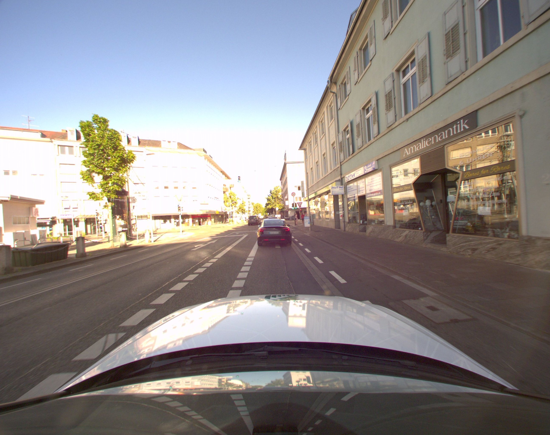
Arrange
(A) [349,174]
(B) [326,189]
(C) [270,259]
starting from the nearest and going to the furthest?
(C) [270,259]
(A) [349,174]
(B) [326,189]

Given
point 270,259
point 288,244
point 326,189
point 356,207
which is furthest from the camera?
point 326,189

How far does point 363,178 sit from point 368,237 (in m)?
3.35

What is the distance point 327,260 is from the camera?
6970 millimetres

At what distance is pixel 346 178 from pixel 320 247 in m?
6.54

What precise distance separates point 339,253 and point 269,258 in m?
2.64

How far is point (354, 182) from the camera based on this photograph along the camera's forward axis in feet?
43.3

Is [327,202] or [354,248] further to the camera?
[327,202]

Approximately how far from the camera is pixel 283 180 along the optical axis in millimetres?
72228

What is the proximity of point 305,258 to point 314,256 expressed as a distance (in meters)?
0.41

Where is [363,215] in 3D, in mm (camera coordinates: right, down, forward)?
(5796, -31, 14080)

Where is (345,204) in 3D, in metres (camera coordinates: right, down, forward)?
(4.80, -0.81, 14.85)

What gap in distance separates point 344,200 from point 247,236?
8.20 m

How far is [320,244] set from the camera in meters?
10.5

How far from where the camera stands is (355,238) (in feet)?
35.9

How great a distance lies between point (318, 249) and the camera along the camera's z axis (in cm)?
883

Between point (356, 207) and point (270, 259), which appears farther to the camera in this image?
point (356, 207)

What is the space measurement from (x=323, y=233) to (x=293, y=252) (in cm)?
613

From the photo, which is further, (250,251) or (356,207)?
(356,207)

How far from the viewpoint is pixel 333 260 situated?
6708 millimetres

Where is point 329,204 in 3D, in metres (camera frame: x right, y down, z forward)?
(4.60, -1.10, 18.68)

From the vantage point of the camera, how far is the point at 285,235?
404 inches

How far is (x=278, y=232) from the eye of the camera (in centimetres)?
1025
